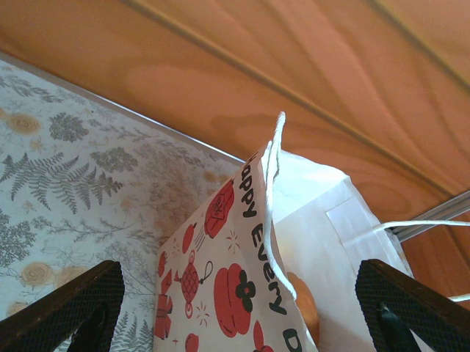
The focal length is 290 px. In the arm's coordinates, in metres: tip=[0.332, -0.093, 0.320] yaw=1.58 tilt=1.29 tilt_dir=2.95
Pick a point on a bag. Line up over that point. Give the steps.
Bag: at (235, 293)
Going straight down, the gripper lands: below the picture
Error right in the picture ≈ 0.072 m
Error up in the picture ≈ 0.046 m
Picture right, in the arm's axes = (cos(yaw), sin(yaw)) = (cos(1.58), sin(1.58)) = (-0.009, 1.000)
Picture up, in the arm's axes = (-sin(yaw), cos(yaw)) = (-1.000, -0.009)
Move = error right · picture right + error up · picture up = 0.072 · (-0.009, 1.000) + 0.046 · (-1.000, -0.009) = (-0.047, 0.072) m
New position = tip + move = (0.332, -0.093) + (-0.047, 0.072) = (0.285, -0.021) m
Length of the move = √((-0.047)² + 0.072²) = 0.086 m
Already lined up (within 0.02 m)? 0.086 ≥ 0.02, so no
